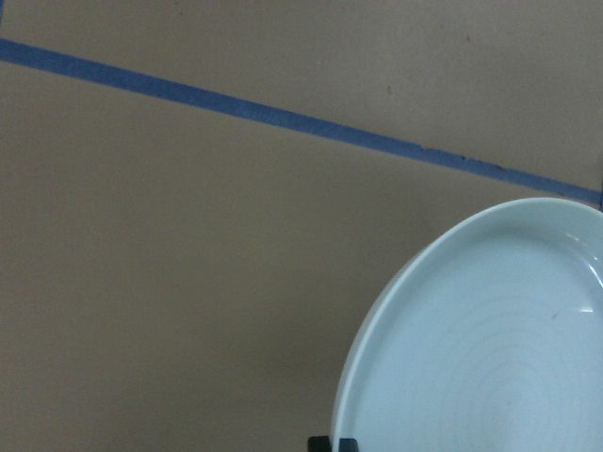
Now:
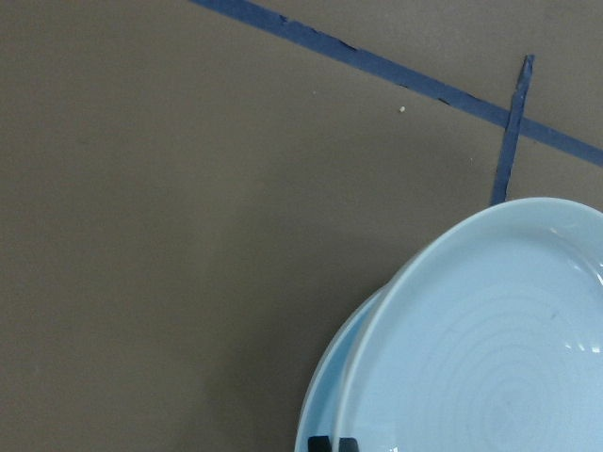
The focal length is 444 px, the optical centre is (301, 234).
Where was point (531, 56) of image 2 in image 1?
out of view
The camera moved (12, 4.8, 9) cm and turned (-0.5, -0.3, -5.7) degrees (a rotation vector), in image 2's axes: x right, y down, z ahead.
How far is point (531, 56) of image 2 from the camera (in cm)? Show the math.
In image 1: out of view, so can't triangulate
Depth ≈ 25.2 cm
